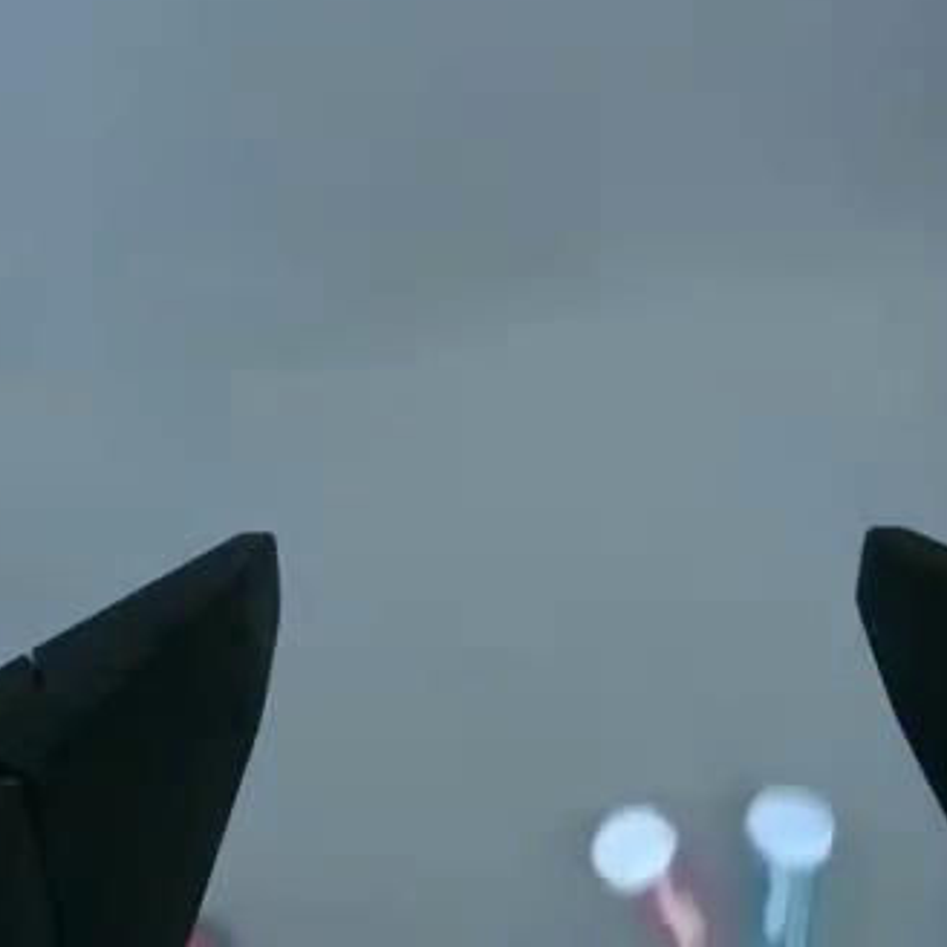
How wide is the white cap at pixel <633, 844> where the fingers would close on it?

2.8 cm.

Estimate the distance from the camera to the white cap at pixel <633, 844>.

31.0 cm.

